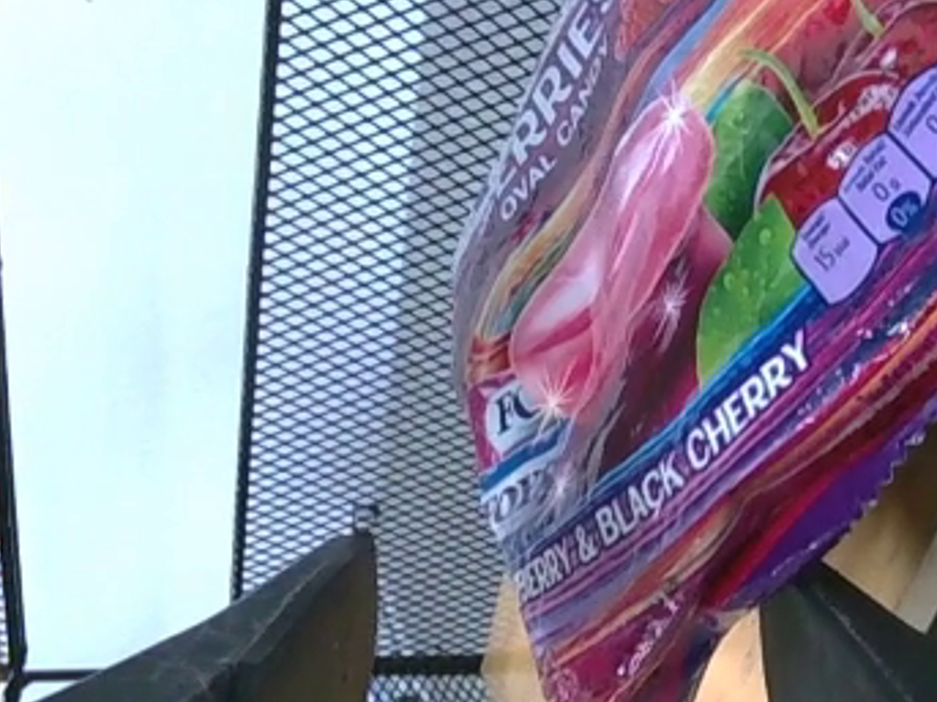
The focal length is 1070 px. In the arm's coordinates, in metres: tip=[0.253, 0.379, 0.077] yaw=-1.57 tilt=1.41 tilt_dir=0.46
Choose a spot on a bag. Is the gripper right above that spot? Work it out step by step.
Bag: pixel (840, 124)
Where the gripper would land: (566, 567)
Gap right in the picture ≈ 0.049 m
Gap up in the picture ≈ 0.046 m
Picture right, in the arm's axes = (cos(yaw), sin(yaw)) = (cos(-1.57), sin(-1.57)) = (0.001, -1.000)
Picture up, in the arm's axes = (-sin(yaw), cos(yaw)) = (1.000, 0.001)
Move = gap right × picture right + gap up × picture up = 0.049 × (0.001, -1.000) + 0.046 × (1.000, 0.001) = (0.046, -0.049) m
Goal = tip + move = (0.253, 0.379) + (0.046, -0.049) = (0.299, 0.330) m
Distance to move = √(0.046² + (-0.049)²) = 0.067 m
Lined up (within 0.02 m)? 0.067 ≥ 0.02, so no
